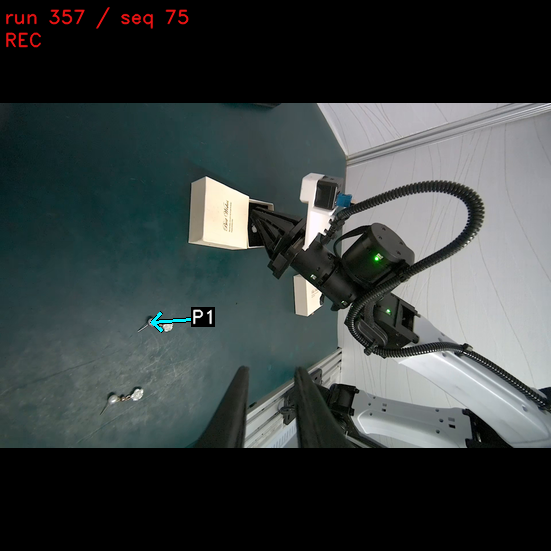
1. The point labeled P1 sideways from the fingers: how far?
Left: 14.3 cm
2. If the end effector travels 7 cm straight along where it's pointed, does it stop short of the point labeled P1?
Yes
